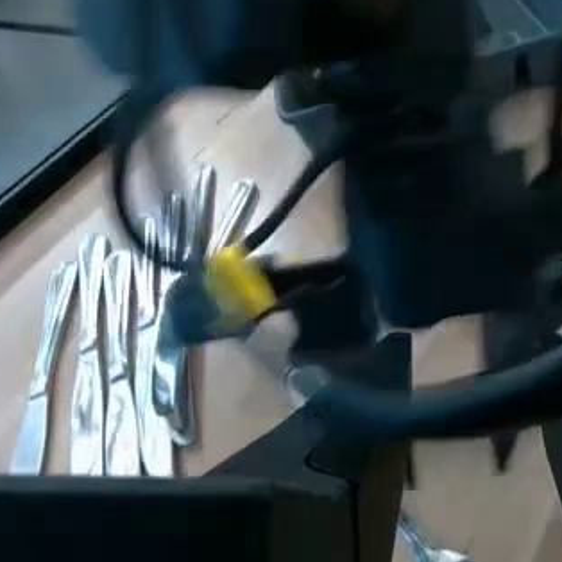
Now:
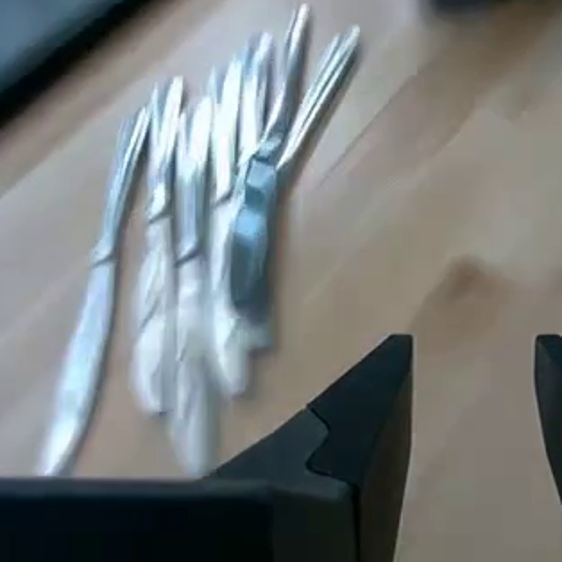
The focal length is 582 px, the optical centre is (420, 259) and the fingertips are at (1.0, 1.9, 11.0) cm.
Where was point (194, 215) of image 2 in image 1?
[120, 344]
